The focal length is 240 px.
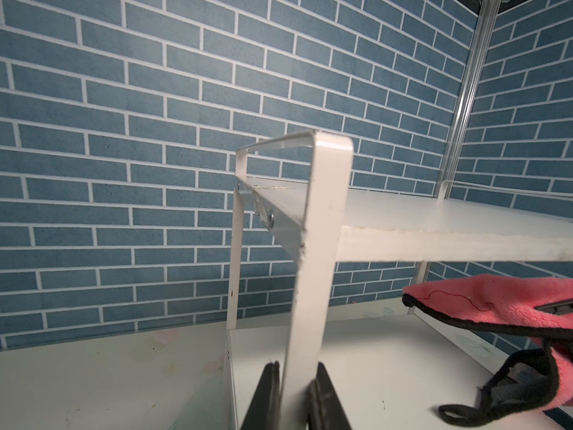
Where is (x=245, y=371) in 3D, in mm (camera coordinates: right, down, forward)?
(-40, 144, 230)

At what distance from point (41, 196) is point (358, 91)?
68.6 cm

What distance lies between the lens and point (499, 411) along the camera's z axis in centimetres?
19.6

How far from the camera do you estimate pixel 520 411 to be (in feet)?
0.626

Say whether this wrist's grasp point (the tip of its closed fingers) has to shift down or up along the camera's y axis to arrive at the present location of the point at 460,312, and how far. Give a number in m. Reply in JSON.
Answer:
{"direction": "down", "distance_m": 0.033}

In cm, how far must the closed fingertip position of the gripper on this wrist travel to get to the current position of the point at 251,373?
16.6

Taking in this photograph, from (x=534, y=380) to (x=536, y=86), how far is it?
2.413ft

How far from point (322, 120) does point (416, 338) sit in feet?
1.583

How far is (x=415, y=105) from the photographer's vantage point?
2.355 feet

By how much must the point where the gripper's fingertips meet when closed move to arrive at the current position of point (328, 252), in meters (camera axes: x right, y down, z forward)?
(0.009, -0.045, -0.022)

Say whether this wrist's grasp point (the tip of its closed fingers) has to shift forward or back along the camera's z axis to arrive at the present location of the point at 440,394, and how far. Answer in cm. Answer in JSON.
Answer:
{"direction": "forward", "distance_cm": 13.5}

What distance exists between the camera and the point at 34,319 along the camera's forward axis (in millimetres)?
459

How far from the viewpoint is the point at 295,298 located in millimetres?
71

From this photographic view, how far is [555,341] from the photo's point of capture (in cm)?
18.6

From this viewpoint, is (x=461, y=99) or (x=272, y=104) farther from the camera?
(x=461, y=99)

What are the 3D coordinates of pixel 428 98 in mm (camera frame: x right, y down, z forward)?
(428, -326, 731)

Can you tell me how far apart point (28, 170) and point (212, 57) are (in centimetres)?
36.0

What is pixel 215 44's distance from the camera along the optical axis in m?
0.480

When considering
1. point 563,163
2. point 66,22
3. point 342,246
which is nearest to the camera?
point 342,246

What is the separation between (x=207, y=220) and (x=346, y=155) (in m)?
0.525

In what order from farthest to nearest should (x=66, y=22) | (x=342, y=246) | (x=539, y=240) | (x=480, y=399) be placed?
(x=66, y=22)
(x=480, y=399)
(x=539, y=240)
(x=342, y=246)

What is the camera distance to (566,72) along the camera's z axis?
0.568 metres

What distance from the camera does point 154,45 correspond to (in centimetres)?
44.3

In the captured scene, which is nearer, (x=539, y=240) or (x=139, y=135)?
(x=539, y=240)

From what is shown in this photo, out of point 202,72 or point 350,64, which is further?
point 350,64

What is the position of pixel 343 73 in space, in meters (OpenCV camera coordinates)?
(0.139, -0.318, 0.598)

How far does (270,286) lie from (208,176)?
315mm
